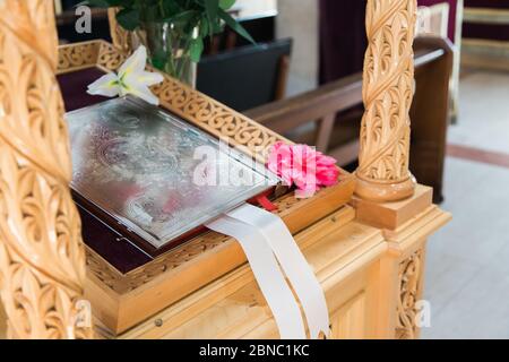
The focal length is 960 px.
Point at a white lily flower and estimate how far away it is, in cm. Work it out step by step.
Position in the image: (129, 79)
Edge pixels: (87, 91), (160, 74)
Apparent size = √((160 − 87)² + (91 − 74)²) = 75 px
Physical size ≈ 13.0 cm
Depth = focal length × physical size / apparent size = 960 × 13.0 / 75 = 166.4 cm
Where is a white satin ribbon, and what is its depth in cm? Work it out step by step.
Position in the image: (290, 265)
Edge pixels: (248, 204), (328, 330)
Apparent size = √((328 − 248)² + (330 − 204)²) = 149 px
Physical size ≈ 22.8 cm
Depth = focal length × physical size / apparent size = 960 × 22.8 / 149 = 146.9 cm
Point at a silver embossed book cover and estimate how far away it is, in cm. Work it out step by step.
Position in the image: (156, 170)
Edge pixels: (72, 143), (269, 188)
Apparent size = √((269 − 72)² + (188 − 143)²) = 202 px
Physical size ≈ 32.8 cm
Depth = focal length × physical size / apparent size = 960 × 32.8 / 202 = 155.9 cm
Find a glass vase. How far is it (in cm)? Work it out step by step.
Position in the image: (169, 50)
Edge pixels: (146, 23), (195, 85)
Apparent size = √((195 − 146)² + (85 − 23)²) = 79 px
Physical size ≈ 15.6 cm
Depth = focal length × physical size / apparent size = 960 × 15.6 / 79 = 189.6 cm
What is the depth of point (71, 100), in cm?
172.1
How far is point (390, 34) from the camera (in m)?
1.597
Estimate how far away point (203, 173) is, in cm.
156.5
